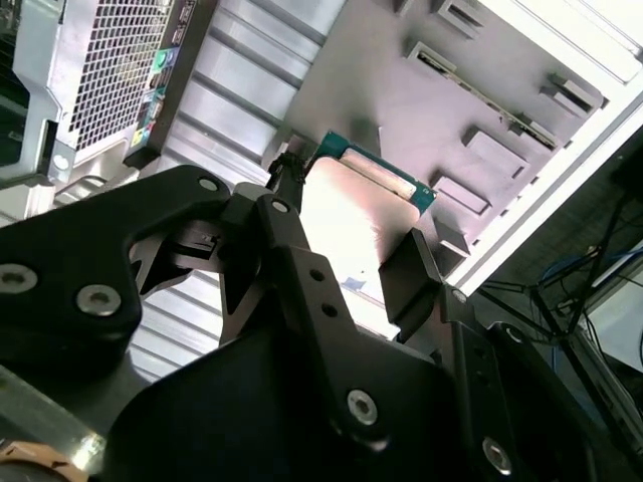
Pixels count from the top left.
As far as I can tell, the cpu at <357, 215> is fourteen centimetres from the camera.
The scene depth at the spot at <350, 108> is thirty-four centimetres.
The actual distance between the cpu at <357, 215> and the grey block at <496, 154> is close to twenty-four centimetres.
In camera coordinates, the grey block at <496, 154> has a depth of thirty-four centimetres.
The spot at <54, 21> has a depth from the camera of seventeen centimetres.
